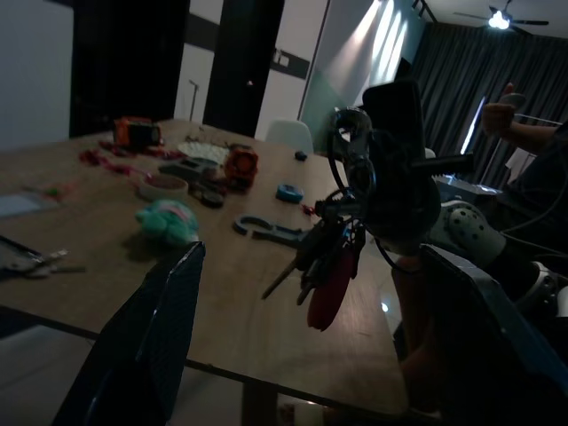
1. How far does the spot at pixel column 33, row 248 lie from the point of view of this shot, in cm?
37.8cm
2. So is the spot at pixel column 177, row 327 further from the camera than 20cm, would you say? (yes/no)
no
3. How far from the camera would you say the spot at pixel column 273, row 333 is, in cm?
35.4cm
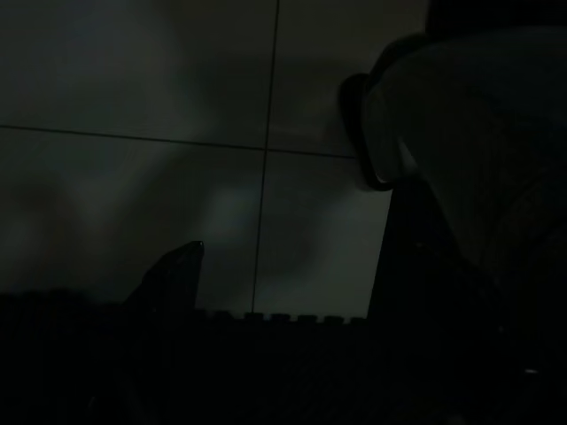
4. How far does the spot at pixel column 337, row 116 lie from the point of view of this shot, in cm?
54.5cm
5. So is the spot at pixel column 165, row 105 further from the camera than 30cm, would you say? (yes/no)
yes
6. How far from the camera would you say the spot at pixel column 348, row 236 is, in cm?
61.3cm
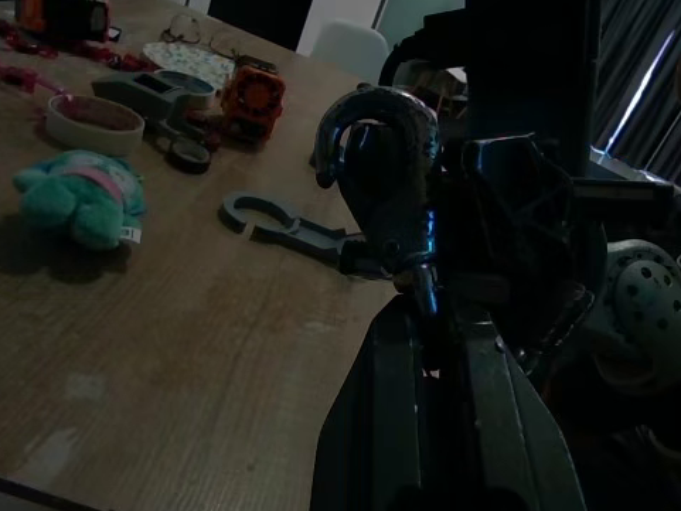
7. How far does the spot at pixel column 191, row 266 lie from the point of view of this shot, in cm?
41.0cm
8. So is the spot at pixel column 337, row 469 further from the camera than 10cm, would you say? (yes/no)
no
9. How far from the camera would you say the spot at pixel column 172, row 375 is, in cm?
32.1cm
